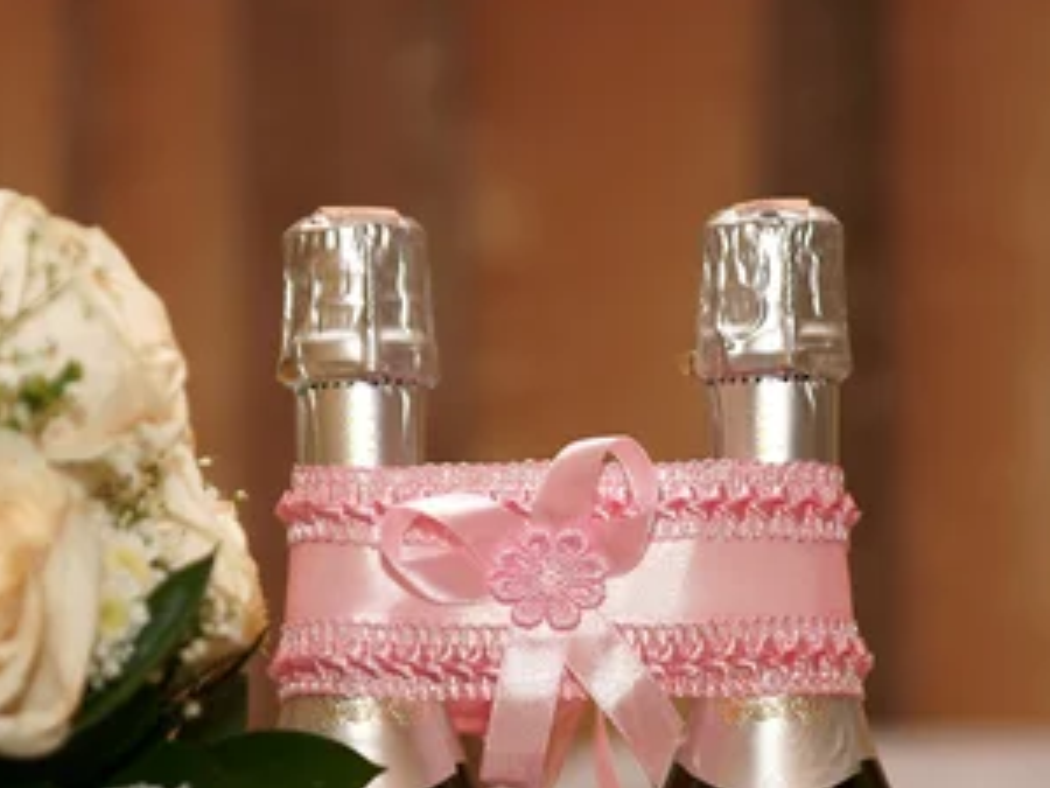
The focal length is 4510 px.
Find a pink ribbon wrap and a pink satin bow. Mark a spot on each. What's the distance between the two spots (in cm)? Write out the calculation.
Pink ribbon wrap: pixel (568, 600), depth: about 101.0 cm
Pink satin bow: pixel (547, 611), depth: about 101.2 cm
Difference in the image plane: about 0.5 cm
Depth difference = 101.2 - 101.0 = 0.2 cm
Straight-line distance = sqrt(difference in the image plane^2 + depth difference^2) = sqrt(0.5^2 + 0.2^2) = 0.5 cm
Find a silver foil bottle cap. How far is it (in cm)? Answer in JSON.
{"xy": [771, 295], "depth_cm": 99.4}
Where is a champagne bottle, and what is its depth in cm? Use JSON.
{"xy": [792, 765], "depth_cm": 101.9}
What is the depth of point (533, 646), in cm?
101.1
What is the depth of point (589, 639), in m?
1.010
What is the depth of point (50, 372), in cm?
90.1
